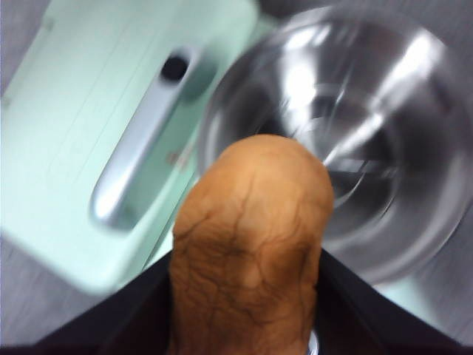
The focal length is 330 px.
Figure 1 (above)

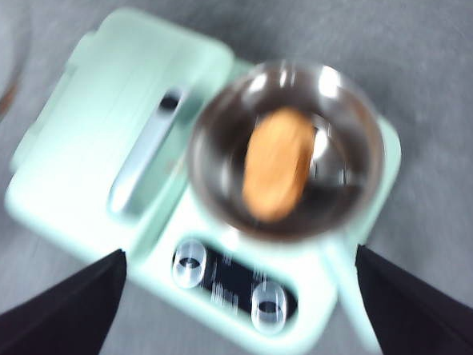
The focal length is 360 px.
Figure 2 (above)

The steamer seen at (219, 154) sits 0.291 metres from the camera.
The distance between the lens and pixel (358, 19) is 0.432 metres.
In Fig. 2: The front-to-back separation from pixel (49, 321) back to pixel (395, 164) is 0.263 metres.
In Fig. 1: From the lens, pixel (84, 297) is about 0.338 metres away.
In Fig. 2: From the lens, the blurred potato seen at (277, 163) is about 0.280 metres away.
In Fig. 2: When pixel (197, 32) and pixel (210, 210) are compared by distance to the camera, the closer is pixel (210, 210).
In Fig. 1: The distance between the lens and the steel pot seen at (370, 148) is 0.226 metres.
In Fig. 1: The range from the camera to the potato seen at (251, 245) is 0.088 metres.
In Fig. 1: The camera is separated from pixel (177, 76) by 0.218 metres.
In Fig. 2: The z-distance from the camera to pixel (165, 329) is 0.408 metres.
